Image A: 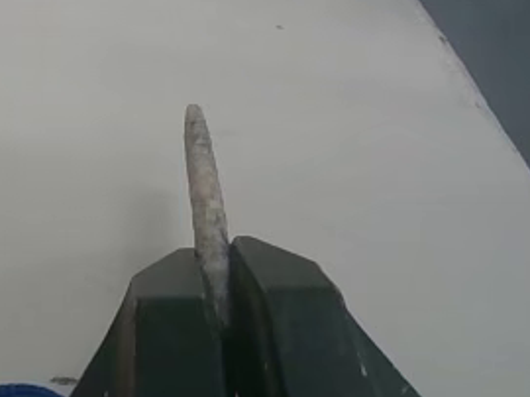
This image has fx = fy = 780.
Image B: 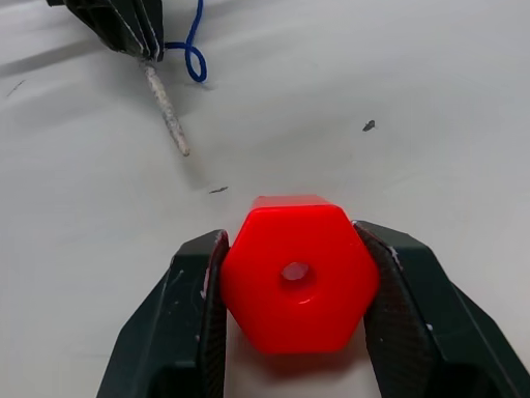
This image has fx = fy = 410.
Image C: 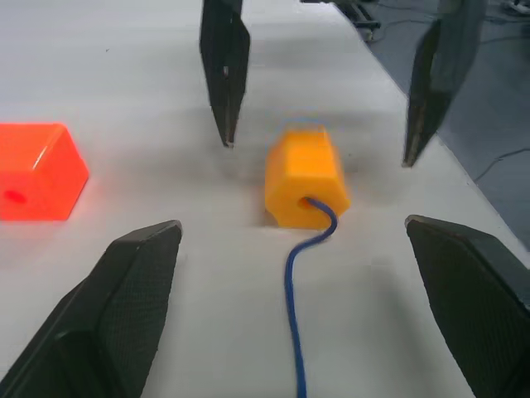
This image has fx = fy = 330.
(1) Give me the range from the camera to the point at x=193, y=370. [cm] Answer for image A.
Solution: 7.0
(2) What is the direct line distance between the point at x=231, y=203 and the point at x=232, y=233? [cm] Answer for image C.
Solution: 1.6
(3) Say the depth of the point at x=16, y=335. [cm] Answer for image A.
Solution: 10.7
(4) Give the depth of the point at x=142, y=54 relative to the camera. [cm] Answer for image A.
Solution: 17.7
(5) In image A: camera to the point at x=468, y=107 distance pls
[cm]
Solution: 20.1
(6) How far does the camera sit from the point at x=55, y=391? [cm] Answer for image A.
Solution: 10.1
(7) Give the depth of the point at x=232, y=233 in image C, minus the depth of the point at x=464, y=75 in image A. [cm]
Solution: -8.5
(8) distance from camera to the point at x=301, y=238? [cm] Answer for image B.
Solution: 8.0
